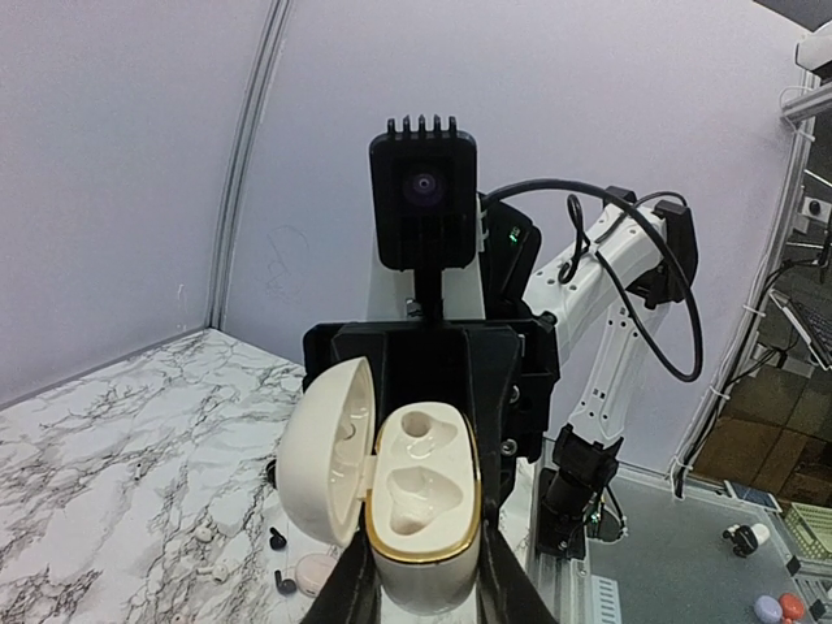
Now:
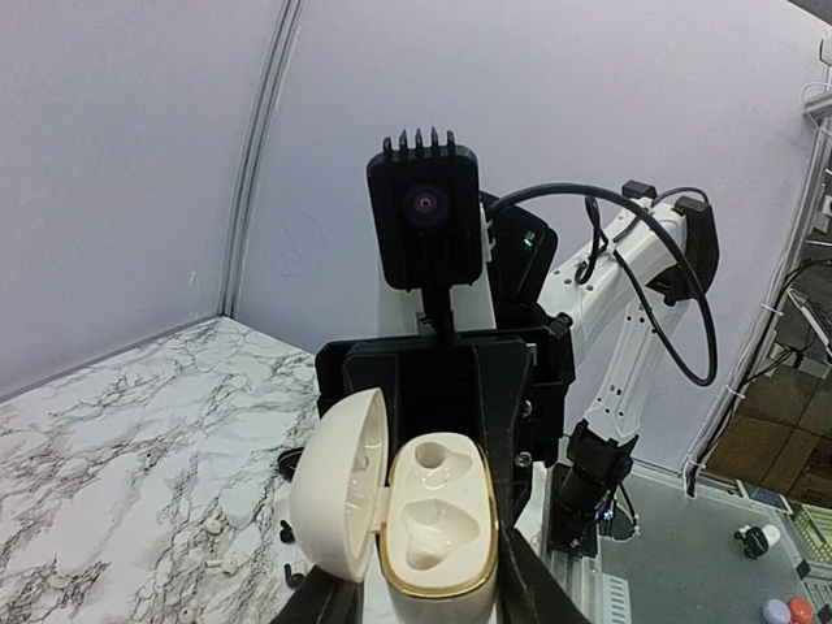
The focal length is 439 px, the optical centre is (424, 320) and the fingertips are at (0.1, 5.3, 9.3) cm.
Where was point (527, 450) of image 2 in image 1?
[513, 438]
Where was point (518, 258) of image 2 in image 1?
[503, 253]
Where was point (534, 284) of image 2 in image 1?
[519, 280]
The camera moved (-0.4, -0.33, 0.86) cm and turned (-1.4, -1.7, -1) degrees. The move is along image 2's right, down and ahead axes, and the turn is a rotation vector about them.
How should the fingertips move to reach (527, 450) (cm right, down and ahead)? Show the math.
Same point in image 1: (513, 438)
Lens distortion: too large to triangulate
Depth ≈ 17.4 cm
Right of the camera ≈ 4.3 cm
Down from the camera ≈ 5.4 cm
Offset = (right, down, depth) - fingertips = (4.3, 5.4, 17.4) - (0.1, 5.3, 9.3) = (4.2, 0.1, 8.1) cm
Between the fingers? no
